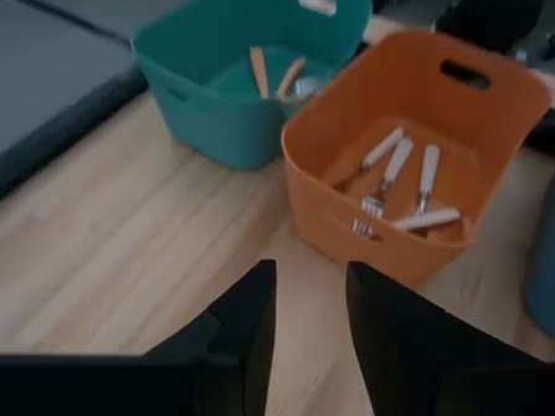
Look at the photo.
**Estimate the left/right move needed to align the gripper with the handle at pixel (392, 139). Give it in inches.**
5.1 right

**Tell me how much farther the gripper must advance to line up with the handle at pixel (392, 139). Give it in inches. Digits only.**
16.2

